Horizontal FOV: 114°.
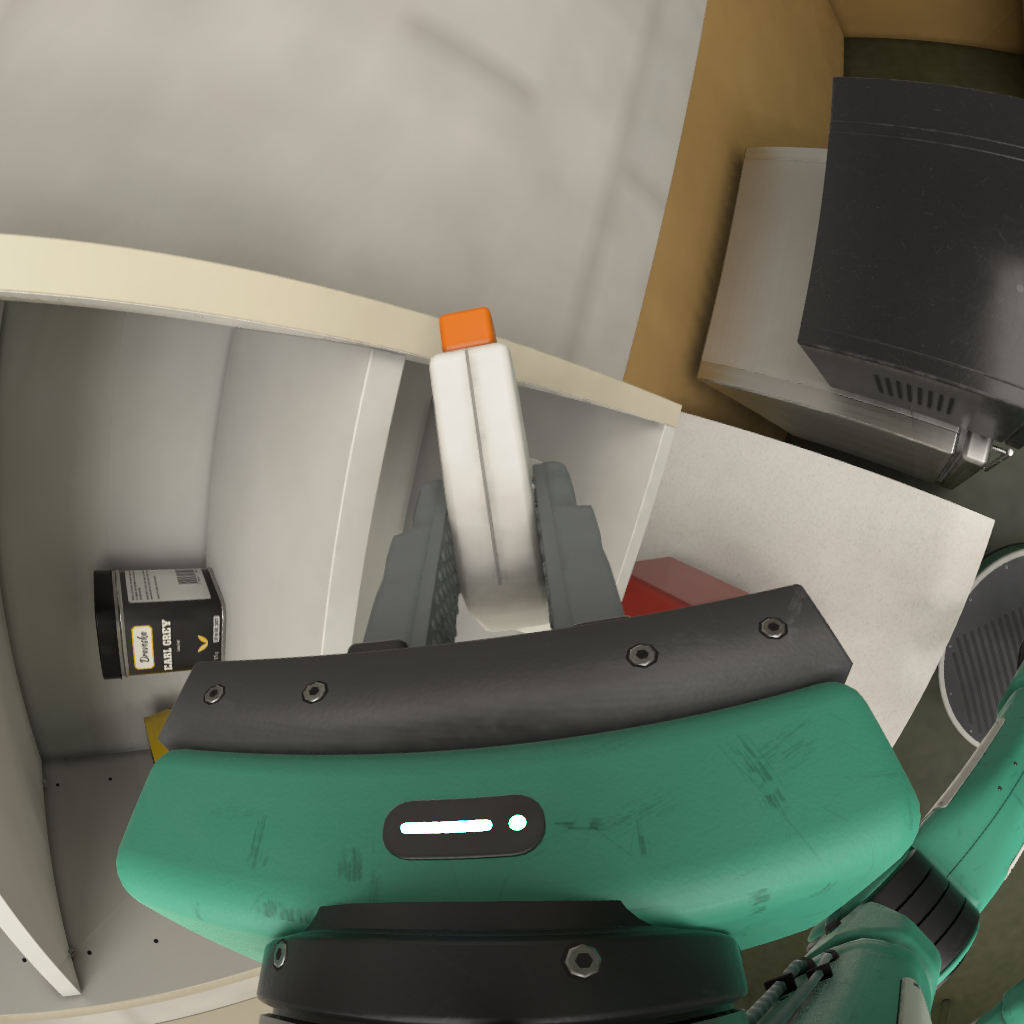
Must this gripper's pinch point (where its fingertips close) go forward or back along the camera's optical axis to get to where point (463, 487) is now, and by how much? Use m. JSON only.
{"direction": "back", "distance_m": 0.026}

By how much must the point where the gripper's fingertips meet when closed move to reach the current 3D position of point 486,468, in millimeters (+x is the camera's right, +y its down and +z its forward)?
(-2, -7, -26)

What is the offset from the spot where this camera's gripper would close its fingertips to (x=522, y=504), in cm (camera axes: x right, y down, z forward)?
(0.7, 0.3, -2.8)

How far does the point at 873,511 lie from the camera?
0.66m

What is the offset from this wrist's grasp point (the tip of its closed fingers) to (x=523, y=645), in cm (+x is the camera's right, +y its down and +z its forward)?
(0.6, 2.5, -8.8)

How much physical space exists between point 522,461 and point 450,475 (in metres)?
0.02

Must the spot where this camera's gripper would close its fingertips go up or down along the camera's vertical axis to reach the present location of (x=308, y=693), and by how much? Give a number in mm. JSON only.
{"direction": "down", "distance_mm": 33}

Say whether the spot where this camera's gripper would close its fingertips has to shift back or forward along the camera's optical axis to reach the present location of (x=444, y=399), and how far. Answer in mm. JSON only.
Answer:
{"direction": "back", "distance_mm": 24}

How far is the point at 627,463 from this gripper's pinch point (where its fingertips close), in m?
0.24

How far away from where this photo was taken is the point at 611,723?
0.06m

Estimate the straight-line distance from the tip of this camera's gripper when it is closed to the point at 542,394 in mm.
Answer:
303

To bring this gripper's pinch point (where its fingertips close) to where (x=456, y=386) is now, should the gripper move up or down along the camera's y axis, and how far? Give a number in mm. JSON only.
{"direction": "up", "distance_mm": 31}

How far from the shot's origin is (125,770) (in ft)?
1.30

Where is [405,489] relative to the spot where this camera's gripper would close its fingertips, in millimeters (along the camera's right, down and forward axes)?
(-118, -21, 421)

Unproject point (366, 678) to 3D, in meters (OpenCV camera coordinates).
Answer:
(-0.023, 0.026, 0.075)

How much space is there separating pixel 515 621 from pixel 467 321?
92mm

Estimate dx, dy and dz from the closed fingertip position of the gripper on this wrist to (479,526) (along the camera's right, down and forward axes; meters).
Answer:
(-0.004, 0.008, -0.028)

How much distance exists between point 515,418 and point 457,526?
0.03 meters

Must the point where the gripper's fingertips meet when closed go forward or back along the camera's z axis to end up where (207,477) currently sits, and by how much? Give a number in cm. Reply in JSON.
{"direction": "forward", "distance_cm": 25.6}

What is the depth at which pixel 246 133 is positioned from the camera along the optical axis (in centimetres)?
33.8
